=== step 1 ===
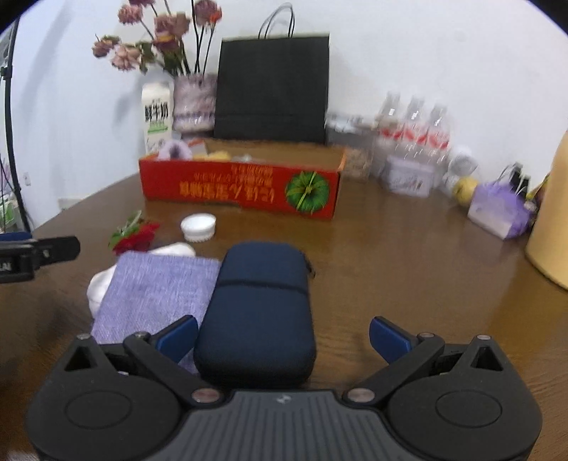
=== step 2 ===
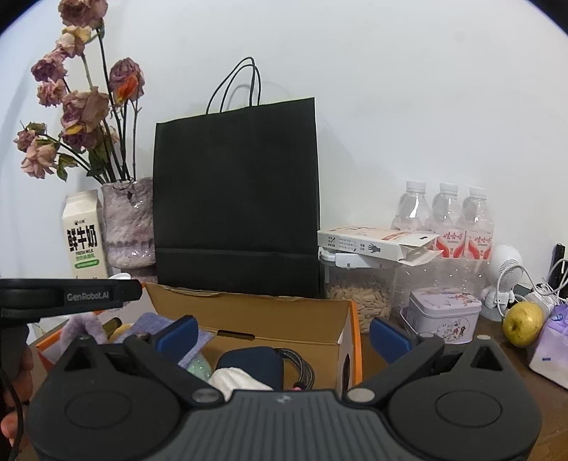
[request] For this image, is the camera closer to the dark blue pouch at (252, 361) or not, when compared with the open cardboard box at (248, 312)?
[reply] Yes
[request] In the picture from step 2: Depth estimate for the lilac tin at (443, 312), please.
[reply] Along the camera's viewing axis, the lilac tin at (443, 312) is 300 millimetres out.
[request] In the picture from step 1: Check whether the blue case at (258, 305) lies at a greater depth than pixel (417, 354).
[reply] Yes
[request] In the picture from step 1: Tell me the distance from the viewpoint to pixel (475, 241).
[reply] From the look of it, pixel (475, 241) is 333 millimetres from the camera.
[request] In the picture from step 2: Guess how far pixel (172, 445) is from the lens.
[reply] The camera is separated from pixel (172, 445) by 37 millimetres.
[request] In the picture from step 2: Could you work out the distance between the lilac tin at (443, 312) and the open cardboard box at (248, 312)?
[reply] The distance of the lilac tin at (443, 312) from the open cardboard box at (248, 312) is about 268 millimetres.
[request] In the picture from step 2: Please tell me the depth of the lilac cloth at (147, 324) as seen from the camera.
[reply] Relative to the camera, the lilac cloth at (147, 324) sits at a depth of 265 millimetres.
